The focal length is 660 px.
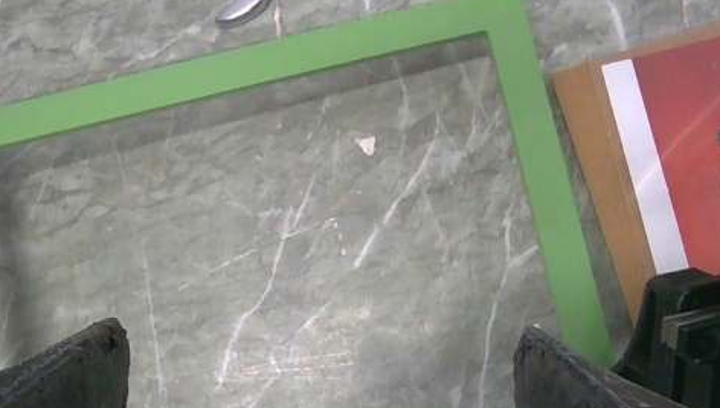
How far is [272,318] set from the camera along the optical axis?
36.5 centimetres

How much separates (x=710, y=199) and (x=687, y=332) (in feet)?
0.544

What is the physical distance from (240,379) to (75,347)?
0.251 m

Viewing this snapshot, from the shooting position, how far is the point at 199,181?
1.267ft

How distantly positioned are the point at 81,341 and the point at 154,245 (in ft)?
0.877

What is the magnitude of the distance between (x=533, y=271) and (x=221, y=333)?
0.175m

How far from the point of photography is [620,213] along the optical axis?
0.346m

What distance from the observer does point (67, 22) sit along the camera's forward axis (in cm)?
41.8

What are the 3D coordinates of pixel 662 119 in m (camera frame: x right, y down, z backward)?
(0.159, -0.044, -0.353)

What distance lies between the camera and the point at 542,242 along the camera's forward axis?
0.346m

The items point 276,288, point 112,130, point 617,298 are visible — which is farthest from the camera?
point 112,130

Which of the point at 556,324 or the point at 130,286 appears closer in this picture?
the point at 556,324

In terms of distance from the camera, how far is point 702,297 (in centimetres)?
21.5

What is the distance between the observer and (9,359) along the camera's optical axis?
0.381 m

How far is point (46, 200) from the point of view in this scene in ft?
1.303

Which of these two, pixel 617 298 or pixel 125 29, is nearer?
pixel 617 298

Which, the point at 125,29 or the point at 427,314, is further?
the point at 125,29

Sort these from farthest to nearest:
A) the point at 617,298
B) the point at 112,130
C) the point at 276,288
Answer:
the point at 112,130 → the point at 276,288 → the point at 617,298

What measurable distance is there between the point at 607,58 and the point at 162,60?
0.843 feet

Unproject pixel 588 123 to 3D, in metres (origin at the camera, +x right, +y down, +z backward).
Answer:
(0.121, -0.042, -0.355)

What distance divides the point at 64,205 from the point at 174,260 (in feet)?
0.260

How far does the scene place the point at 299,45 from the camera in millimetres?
368

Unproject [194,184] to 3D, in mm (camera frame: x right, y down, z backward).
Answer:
(-97, -11, -386)
